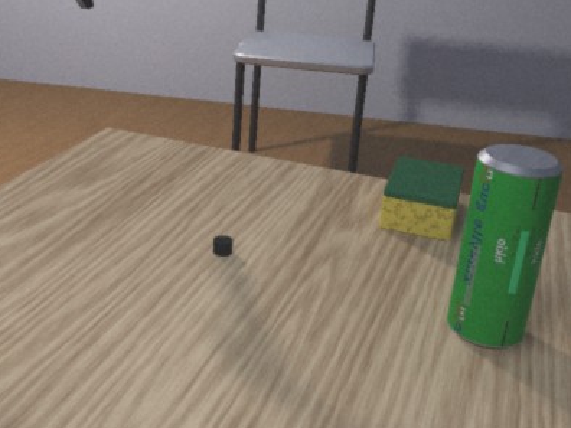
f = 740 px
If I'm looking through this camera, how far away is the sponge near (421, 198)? 66 cm
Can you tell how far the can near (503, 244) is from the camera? 49 cm
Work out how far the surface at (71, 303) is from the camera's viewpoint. 53 cm
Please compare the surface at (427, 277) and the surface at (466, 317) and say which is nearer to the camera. the surface at (466, 317)
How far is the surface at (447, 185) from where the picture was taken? 69 cm
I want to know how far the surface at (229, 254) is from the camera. 61 cm
